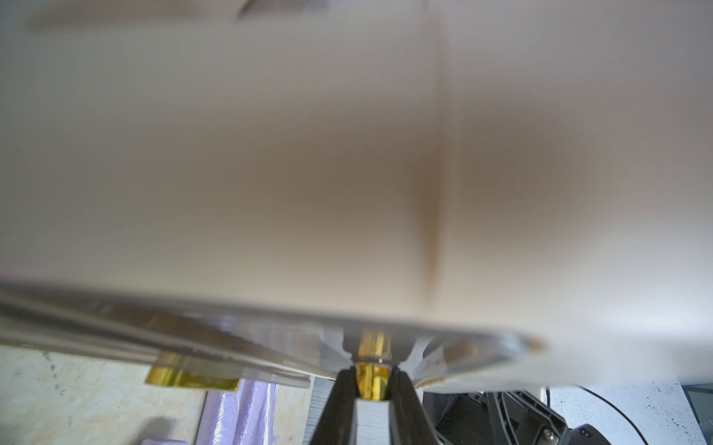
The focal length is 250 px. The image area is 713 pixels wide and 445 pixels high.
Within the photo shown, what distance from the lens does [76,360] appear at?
166 millimetres

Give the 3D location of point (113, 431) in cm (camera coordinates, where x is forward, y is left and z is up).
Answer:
(19.1, 19.4, -14.2)

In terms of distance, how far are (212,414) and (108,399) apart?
0.11 meters

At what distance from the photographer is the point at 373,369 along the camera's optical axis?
0.09 m

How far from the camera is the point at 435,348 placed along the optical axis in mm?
79

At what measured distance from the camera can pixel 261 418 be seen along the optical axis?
14.59 inches

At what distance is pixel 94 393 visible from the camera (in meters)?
0.18

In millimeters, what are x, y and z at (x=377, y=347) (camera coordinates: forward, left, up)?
(83, -5, -35)

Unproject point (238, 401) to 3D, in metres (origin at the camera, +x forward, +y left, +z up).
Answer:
(0.310, 0.157, -0.195)

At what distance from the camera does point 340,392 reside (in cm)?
7.7

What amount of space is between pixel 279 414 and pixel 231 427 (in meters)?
0.20

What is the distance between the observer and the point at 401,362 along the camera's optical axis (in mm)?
94

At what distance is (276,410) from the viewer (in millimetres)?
457

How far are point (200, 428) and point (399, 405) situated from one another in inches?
12.79

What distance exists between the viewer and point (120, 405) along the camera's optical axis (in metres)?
0.20
